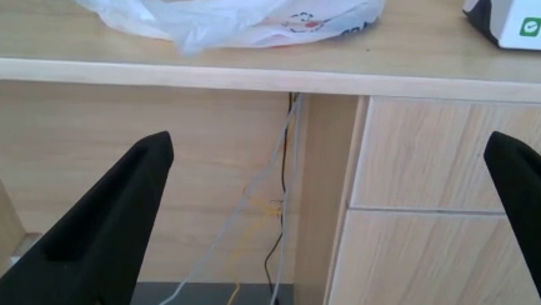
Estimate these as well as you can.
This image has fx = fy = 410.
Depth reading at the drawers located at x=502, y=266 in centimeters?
It's roughly 48.0 centimeters from the lens.
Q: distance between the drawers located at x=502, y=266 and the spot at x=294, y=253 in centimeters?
I get 70.4 centimeters.
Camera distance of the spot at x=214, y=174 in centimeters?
Looks like 101.1 centimeters.
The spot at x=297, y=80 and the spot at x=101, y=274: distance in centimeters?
It's about 26.5 centimeters.
